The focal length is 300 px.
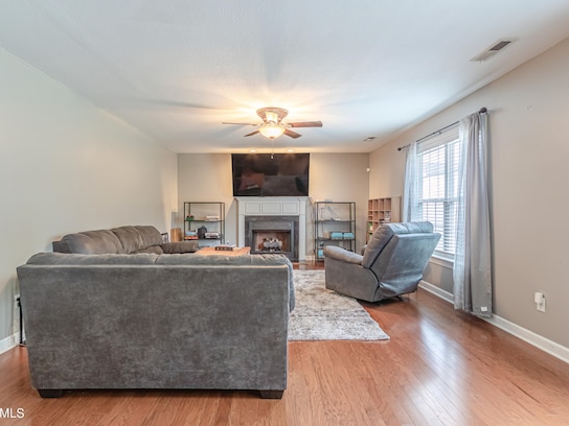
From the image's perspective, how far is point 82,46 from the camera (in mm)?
2346

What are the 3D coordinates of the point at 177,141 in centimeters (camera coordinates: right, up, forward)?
(-214, 142, 572)

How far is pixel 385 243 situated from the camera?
3.53 meters

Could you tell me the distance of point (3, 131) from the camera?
2386mm

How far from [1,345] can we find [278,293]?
2504 millimetres

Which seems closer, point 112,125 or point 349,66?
point 349,66

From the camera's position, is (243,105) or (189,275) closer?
(189,275)

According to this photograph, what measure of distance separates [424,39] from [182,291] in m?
2.62

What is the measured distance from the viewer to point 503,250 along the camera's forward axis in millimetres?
3147

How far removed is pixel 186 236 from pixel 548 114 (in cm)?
629

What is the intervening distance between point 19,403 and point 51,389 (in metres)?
0.20

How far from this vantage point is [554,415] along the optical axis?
184 cm

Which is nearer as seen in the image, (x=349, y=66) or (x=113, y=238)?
(x=349, y=66)

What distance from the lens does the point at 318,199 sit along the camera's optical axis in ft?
23.8

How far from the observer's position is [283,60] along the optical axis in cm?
266

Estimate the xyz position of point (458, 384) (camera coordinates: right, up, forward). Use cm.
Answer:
(119, -118, 213)

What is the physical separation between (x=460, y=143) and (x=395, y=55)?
159cm

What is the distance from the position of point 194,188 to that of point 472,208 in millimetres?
5663

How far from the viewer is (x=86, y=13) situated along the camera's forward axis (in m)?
1.94

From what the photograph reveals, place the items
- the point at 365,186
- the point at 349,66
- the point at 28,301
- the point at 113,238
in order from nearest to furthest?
the point at 28,301
the point at 349,66
the point at 113,238
the point at 365,186

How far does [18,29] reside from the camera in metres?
2.10

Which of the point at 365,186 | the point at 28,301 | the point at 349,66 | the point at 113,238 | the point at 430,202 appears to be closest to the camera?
the point at 28,301

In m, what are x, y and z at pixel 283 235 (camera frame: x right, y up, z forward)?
(-0.04, -0.55, 7.34)
